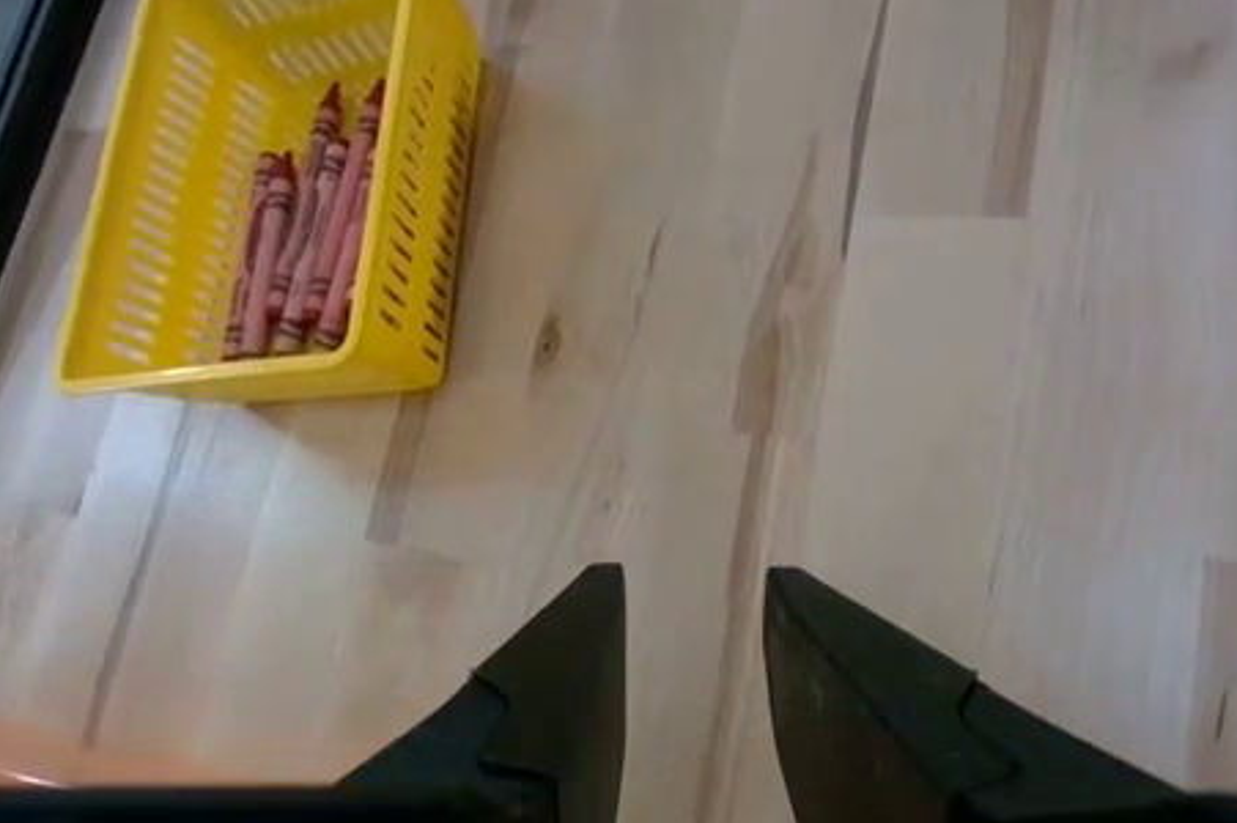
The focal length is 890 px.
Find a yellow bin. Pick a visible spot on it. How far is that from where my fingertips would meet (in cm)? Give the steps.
Where the fingertips would meet: at (699, 604), depth ~ 11.0 cm
Yellow bin: at (270, 20), depth ~ 30.6 cm
Ahead = object depth - fingertip depth = 30.6 - 11.0 = 19.6 cm
Right of the fingertips ~ -13.0 cm
Down from the fingertips ~ -16.8 cm
Distance = sqrt(ahead**2 + right**2 + down**2) = sqrt(19.6**2 + (-13.0)**2 + (-16.8)**2) = 28.9 cm
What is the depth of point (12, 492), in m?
0.344
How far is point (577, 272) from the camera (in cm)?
27.0
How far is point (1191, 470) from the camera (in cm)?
19.5
